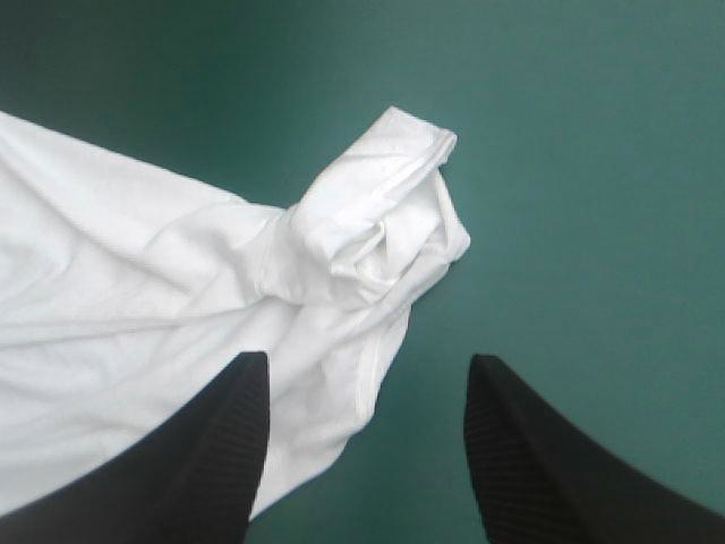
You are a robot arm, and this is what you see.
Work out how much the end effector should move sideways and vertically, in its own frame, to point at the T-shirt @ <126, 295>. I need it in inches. left by 5.7, down by 3.0
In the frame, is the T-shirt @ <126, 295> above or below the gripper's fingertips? above
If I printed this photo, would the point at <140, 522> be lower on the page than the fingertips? yes
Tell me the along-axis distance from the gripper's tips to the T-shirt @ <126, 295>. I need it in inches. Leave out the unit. 8.2
